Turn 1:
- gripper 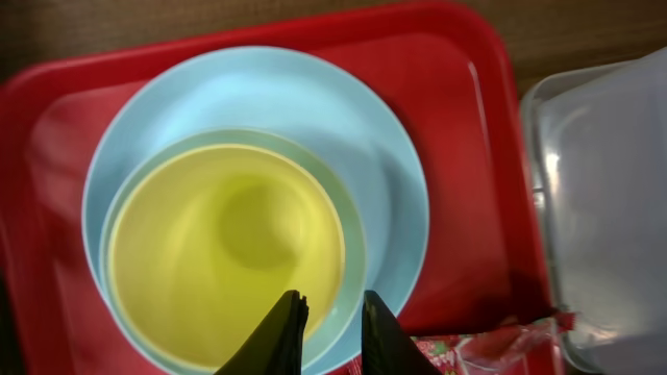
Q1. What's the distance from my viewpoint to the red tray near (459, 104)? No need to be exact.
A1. about 21 cm

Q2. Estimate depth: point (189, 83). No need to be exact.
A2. about 19 cm

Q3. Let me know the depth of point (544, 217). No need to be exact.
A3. about 21 cm

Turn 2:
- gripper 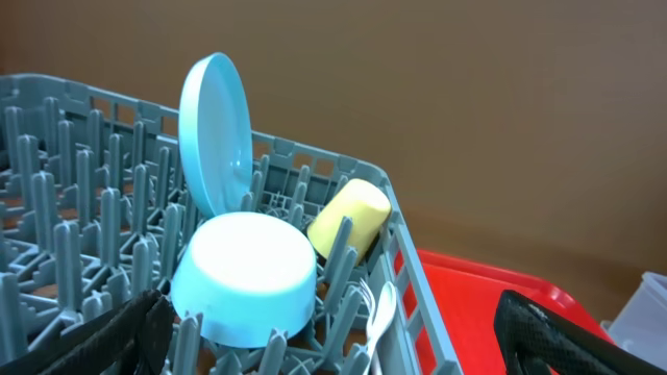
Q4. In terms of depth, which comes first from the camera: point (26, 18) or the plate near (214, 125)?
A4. the plate near (214, 125)

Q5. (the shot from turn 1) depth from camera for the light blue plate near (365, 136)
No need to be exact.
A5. about 20 cm

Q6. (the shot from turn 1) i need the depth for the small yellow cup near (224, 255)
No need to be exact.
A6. about 17 cm

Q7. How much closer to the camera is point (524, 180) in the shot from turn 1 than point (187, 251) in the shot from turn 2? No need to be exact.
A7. 5 cm

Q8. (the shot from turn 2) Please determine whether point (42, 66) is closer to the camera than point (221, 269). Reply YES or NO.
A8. NO

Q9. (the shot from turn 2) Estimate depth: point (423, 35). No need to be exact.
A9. about 53 cm

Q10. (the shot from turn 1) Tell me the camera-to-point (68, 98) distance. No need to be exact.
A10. about 20 cm

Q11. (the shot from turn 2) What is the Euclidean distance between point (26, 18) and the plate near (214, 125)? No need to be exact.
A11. about 43 cm

